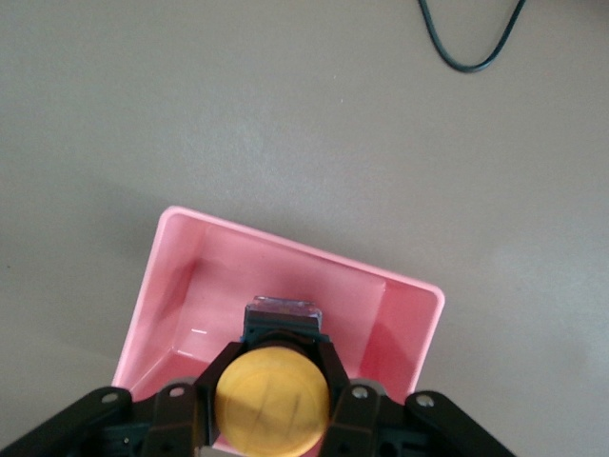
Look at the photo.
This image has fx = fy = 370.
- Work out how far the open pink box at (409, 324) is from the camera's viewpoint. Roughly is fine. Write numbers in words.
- two hundred twelve millimetres
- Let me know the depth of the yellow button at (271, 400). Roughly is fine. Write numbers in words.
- one hundred twenty-two millimetres
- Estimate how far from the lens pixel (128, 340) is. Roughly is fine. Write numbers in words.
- one hundred seventy-four millimetres
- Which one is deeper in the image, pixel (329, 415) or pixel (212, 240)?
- pixel (212, 240)
